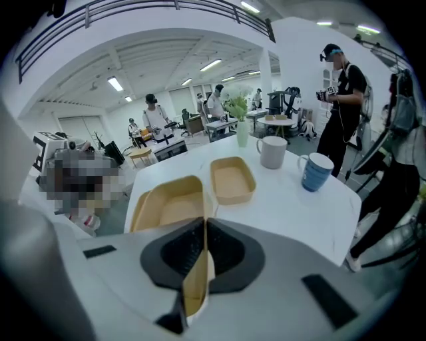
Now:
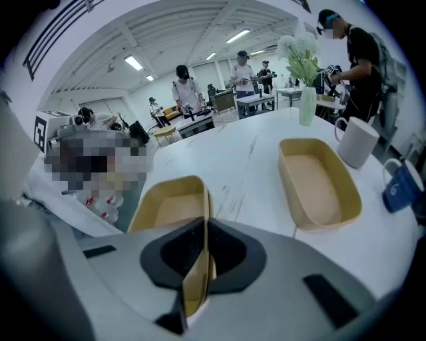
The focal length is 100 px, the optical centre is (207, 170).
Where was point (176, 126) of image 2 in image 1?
[152, 149]
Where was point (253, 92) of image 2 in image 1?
[220, 117]
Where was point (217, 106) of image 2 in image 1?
[191, 129]
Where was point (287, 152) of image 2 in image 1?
[219, 167]
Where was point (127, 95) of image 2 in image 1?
[105, 114]
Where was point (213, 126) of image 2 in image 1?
[186, 148]
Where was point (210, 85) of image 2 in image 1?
[184, 110]
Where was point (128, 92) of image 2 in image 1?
[106, 112]
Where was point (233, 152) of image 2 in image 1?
[190, 170]
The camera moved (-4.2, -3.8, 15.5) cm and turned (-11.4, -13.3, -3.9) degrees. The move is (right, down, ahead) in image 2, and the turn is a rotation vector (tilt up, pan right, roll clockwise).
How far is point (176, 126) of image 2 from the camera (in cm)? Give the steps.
Same point in image 1: (152, 149)
Lens distortion: too large to triangulate
Depth: about 152.9 cm
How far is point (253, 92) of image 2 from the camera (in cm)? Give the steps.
Same point in image 1: (220, 117)
Lens distortion: too large to triangulate
Depth: about 168.3 cm
